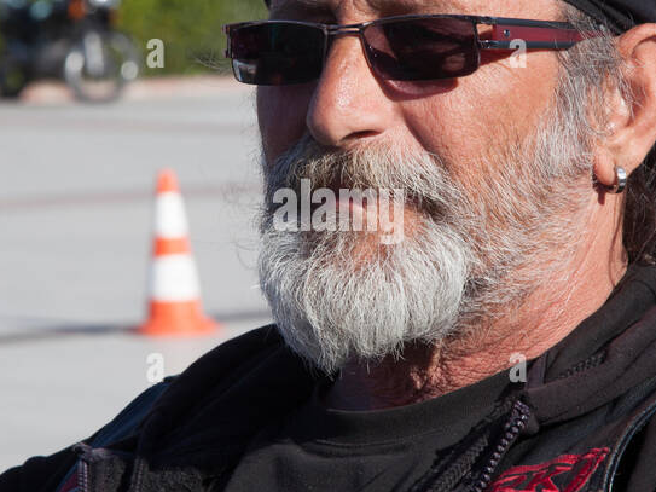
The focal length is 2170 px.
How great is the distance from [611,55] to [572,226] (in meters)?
0.20

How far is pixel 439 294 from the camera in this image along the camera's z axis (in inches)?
92.3

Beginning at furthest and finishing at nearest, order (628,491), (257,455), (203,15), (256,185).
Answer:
(203,15)
(256,185)
(257,455)
(628,491)

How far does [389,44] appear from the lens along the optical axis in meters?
2.34

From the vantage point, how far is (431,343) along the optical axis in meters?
2.39

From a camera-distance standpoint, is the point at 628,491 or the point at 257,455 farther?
the point at 257,455

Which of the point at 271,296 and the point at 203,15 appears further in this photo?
the point at 203,15

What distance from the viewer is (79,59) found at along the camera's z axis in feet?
79.8

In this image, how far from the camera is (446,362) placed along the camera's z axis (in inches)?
94.7

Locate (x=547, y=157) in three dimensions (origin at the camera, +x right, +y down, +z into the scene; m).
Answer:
(0.24, -0.10, 2.39)

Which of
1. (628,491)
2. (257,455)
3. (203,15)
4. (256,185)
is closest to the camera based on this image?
(628,491)

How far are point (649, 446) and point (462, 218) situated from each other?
1.49ft

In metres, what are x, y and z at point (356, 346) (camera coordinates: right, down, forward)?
(0.03, 0.11, 2.36)

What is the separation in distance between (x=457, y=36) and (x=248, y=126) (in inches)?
24.4

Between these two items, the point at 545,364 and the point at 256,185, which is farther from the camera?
the point at 256,185

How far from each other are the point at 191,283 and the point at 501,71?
6577 millimetres

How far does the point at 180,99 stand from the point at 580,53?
22464 millimetres

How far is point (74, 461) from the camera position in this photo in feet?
8.29

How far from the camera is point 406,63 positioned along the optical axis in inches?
92.1

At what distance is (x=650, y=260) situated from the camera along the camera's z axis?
8.20ft

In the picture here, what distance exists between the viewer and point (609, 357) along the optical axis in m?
2.13

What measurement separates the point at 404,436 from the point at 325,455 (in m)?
0.09

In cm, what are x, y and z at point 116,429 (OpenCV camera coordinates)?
(-25, 22, 256)
